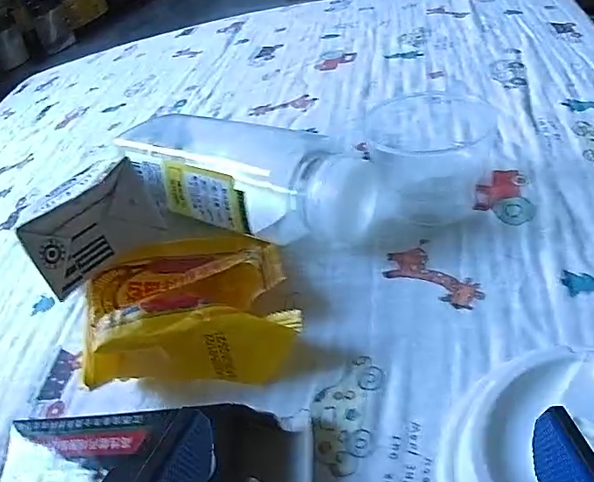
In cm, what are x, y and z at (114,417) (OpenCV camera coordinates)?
(-7.3, 6.7, 19.5)

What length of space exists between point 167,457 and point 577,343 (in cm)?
16.4

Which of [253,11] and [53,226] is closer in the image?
[53,226]

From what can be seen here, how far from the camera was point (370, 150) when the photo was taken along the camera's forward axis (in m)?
0.328

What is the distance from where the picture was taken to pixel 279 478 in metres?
0.175

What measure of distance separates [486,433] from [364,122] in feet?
0.809

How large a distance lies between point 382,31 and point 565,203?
31.3 cm

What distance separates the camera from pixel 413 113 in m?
0.353

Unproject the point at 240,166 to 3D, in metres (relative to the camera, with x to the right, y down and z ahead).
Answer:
(-0.028, -0.036, 0.258)

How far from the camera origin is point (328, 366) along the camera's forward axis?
8.38 inches

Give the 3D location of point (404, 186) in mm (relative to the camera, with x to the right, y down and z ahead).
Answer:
(58, -30, 291)

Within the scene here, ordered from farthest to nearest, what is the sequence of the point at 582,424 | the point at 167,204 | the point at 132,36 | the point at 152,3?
the point at 152,3
the point at 132,36
the point at 167,204
the point at 582,424

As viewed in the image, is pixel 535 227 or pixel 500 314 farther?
pixel 535 227

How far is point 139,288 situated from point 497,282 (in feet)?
0.524

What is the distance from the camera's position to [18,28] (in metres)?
0.929

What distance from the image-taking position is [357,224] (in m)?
0.250

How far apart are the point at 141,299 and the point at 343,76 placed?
0.271 m

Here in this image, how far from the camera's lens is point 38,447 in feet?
0.634

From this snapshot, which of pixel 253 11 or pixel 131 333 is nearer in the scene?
pixel 131 333

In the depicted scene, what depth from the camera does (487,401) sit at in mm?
162

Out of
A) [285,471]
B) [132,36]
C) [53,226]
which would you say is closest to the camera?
[285,471]

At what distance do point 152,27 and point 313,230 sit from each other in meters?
0.700

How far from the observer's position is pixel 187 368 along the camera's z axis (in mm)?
212
